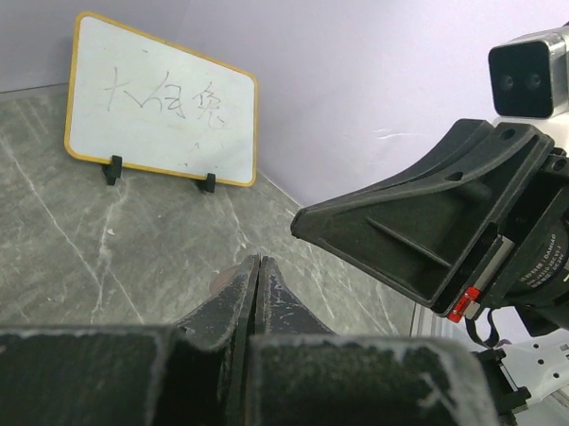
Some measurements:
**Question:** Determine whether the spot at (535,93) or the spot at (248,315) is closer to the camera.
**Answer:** The spot at (248,315)

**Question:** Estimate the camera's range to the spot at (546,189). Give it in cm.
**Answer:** 18 centimeters

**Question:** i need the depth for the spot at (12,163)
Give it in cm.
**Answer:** 45 centimeters

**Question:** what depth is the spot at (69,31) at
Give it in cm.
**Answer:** 56 centimeters

